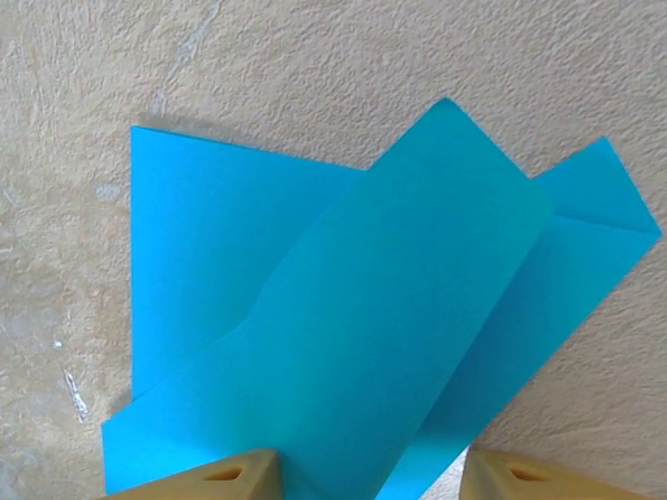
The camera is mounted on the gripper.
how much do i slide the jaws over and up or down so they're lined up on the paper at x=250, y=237 Left 0.8 in, up 1.6 in.
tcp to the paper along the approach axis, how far 0.4 in.
